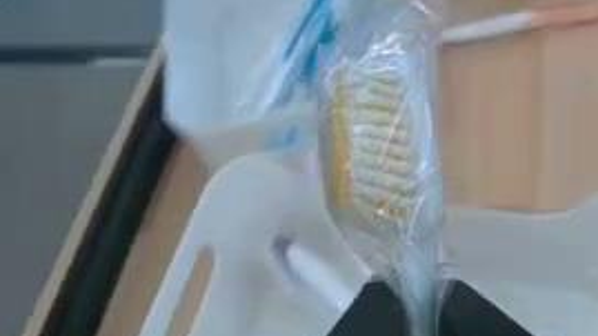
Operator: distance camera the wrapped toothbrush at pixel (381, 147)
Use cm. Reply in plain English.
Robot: In camera coordinates, the wrapped toothbrush at pixel (381, 147) has a depth of 11.3cm.
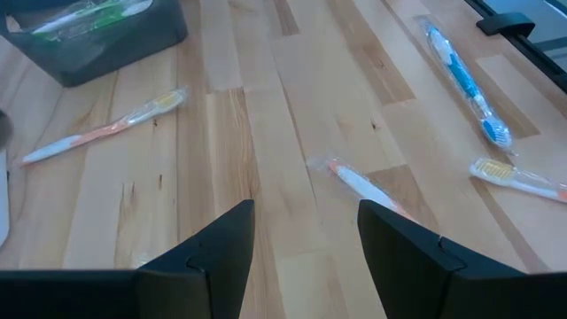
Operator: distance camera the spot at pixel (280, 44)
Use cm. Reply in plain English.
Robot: In camera coordinates, the spot at pixel (280, 44) has a depth of 37.1cm.
